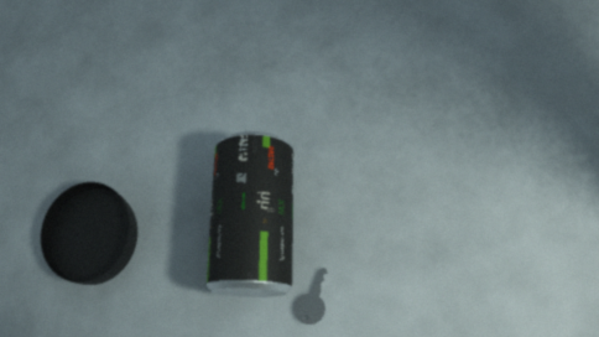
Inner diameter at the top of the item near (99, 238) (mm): 93
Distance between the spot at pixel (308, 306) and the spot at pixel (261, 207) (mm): 95
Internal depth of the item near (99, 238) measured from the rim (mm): 16
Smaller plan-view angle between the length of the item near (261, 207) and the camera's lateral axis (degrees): 90
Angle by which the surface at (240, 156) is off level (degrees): 9
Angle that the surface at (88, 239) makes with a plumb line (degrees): 90
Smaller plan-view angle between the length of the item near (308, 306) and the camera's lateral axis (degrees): 87
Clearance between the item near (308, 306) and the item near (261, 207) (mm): 14
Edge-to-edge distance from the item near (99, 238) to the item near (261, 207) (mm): 77
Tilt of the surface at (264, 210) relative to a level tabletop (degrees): 26
